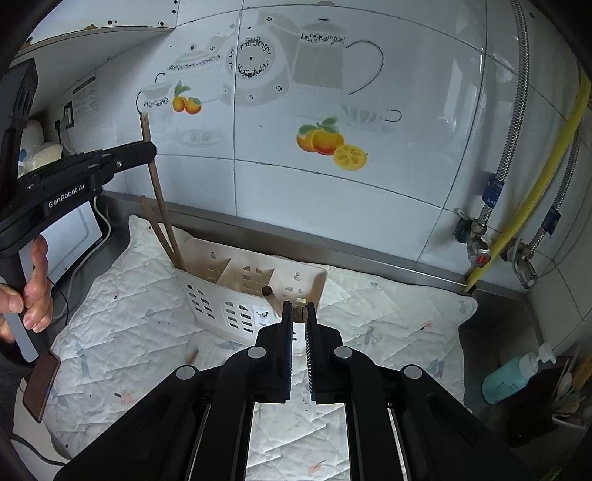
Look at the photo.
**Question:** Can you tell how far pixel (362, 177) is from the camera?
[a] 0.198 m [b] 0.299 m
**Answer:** [b] 0.299 m

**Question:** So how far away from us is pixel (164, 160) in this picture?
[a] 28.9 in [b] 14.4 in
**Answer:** [b] 14.4 in

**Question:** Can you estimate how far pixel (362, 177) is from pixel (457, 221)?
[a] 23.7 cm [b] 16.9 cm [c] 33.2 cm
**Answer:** [b] 16.9 cm

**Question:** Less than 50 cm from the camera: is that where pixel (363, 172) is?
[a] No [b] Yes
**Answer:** [b] Yes

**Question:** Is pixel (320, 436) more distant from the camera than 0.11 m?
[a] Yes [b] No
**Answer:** [a] Yes

